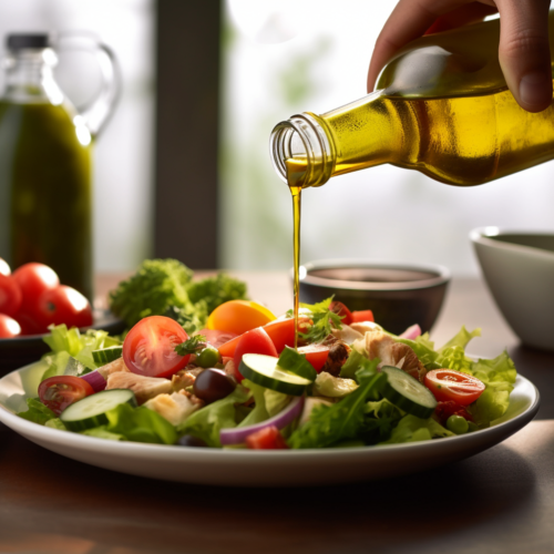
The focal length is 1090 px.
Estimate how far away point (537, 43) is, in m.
0.54
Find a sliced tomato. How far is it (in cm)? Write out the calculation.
Position in the image: (154, 347)
Edges: (125, 365), (184, 329)
Size in pixels = √((184 - 125)² + (365 - 329)²) = 69 px
True size ≈ 3.5 cm
Distance from the camera = focal length × true size / size in pixels = 1090 × 3.5 / 69 = 55.3 cm
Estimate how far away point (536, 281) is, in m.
0.76
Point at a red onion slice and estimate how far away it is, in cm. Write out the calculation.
Position in the image: (269, 422)
Edges: (221, 441), (303, 407)
Size in pixels = √((303 - 221)² + (441 - 407)²) = 89 px
True size ≈ 4.1 cm
Distance from the camera = focal length × true size / size in pixels = 1090 × 4.1 / 89 = 50.2 cm
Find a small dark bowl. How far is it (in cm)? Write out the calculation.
Position in the image: (379, 289)
Edges: (300, 277), (443, 299)
Size in pixels = √((443 - 300)² + (299 - 277)²) = 145 px
True size ≈ 9.7 cm
Distance from the camera = focal length × true size / size in pixels = 1090 × 9.7 / 145 = 72.9 cm
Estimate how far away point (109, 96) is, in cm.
88.7
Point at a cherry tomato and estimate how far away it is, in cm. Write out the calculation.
Position in the image: (239, 317)
Edges: (208, 319), (272, 314)
Size in pixels = √((272 - 208)² + (319 - 314)²) = 64 px
True size ≈ 3.7 cm
Distance from the camera = focal length × true size / size in pixels = 1090 × 3.7 / 64 = 63.0 cm
